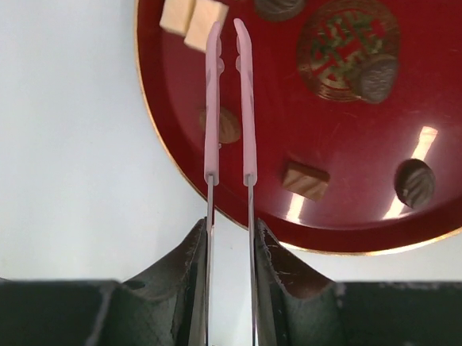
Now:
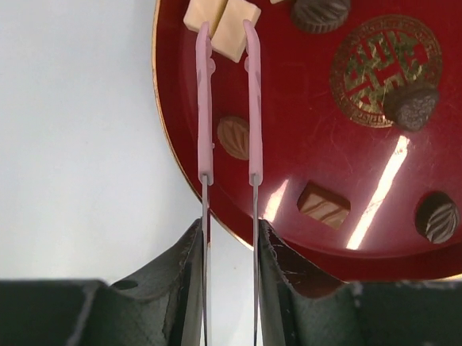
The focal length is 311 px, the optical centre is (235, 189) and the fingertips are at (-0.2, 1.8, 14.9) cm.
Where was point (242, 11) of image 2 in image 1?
[209, 11]
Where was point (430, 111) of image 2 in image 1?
[390, 80]
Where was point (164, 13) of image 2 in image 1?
[143, 19]
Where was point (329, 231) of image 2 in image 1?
[310, 204]
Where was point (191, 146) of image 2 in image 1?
[182, 140]
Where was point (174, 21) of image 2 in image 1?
[152, 26]
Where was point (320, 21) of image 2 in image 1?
[278, 9]
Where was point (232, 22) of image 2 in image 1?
[201, 21]
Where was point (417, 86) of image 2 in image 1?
[376, 59]
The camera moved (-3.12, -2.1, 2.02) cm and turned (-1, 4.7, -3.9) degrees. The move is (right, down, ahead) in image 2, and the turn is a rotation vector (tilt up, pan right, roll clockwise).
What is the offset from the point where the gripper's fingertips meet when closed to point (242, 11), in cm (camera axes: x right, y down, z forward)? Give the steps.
Match in image 1: (209, 11)
Lens distortion: small
Corrected for the turn = (209, 11) rotated by (1, -4.7, 3.9) degrees = (195, 0)
Parallax in x = 195 - 242 = -47 px
Pixels from centre = 195 - 235 = -40 px
Depth = (focal length × move right - pixels from centre × move ahead) / parallax = (311 × (-3.12) - (-40) × 2.02) / (-47) = (-970.32 - (-80.8)) / (-47) = -889.52 / (-47) = 18.9 cm
Right of the camera = (x - centre x) × depth / focal length = (242 - 235) × 18.9 / 311 = 0.4 cm
Down from the camera = (y - centre y) × depth / focal length = (11 - 189) × 18.9 / 311 = -10.8 cm
From the fingertips = (right, down, depth) - fingertips = (0.4, -10.8, 18.9) - (-0.2, 1.8, 14.9) = (0.6, -12.6, 4.0) cm
Would closing now pinch that exact spot? no
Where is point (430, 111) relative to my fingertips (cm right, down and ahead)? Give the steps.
Match in image 1: (390, 80)
Lens distortion: small
Corrected for the turn = (390, 80) rotated by (1, -4.7, 3.9) degrees = (367, 88)
Parallax in x = 367 - 430 = -63 px
Pixels from centre = 367 - 235 = 132 px
Depth = (focal length × move right - pixels from centre × move ahead) / parallax = (311 × (-3.12) - 132 × 2.02) / (-63) = (-970.32 - 266.64) / (-63) = -1236.96 / (-63) = 19.6 cm
Right of the camera ≈ 12.4 cm
Down from the camera ≈ -5.0 cm
From the fingertips = (right, down, depth) - fingertips = (12.4, -5.0, 19.6) - (-0.2, 1.8, 14.9) = (12.6, -6.8, 4.7) cm
Would closing now pinch that exact spot? no
